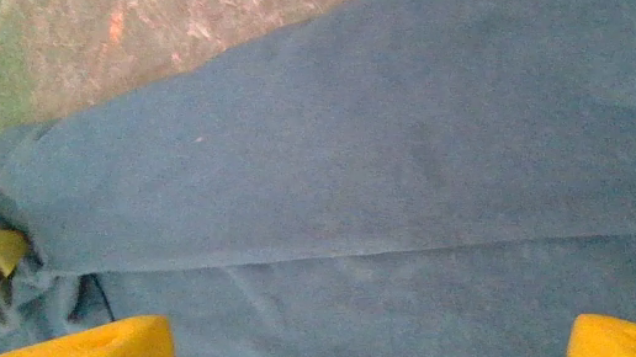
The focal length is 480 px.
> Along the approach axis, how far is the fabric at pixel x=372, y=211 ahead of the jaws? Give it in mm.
Roughly 98 mm.
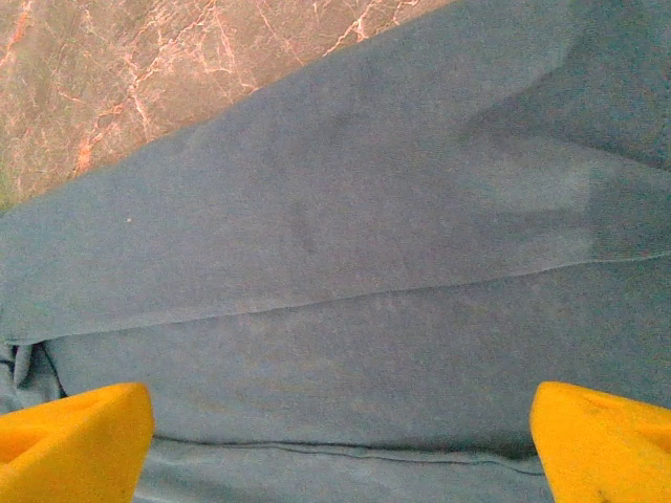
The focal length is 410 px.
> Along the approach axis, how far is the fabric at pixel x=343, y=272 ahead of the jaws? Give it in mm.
Roughly 90 mm.
